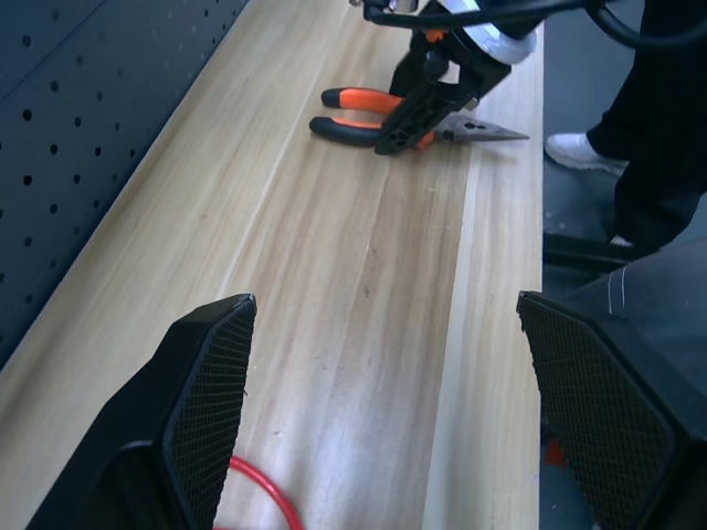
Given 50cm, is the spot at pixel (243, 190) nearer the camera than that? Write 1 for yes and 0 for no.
1

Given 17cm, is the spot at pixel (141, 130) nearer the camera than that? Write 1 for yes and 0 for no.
0

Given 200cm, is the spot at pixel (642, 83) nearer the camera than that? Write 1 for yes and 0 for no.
1

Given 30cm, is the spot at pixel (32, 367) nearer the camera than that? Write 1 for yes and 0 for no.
1

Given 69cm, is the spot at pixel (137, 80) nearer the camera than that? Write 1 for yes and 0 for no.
1

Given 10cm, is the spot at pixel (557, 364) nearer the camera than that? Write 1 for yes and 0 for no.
1

